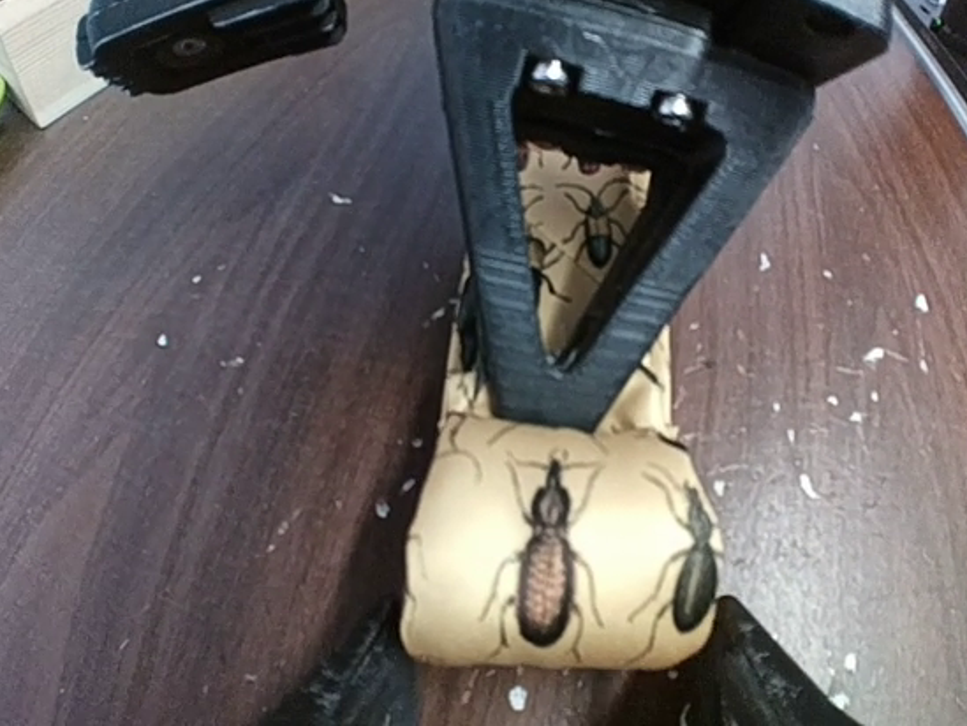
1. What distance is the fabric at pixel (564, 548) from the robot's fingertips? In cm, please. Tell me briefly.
The fingertips are 2.7 cm from the fabric at pixel (564, 548).
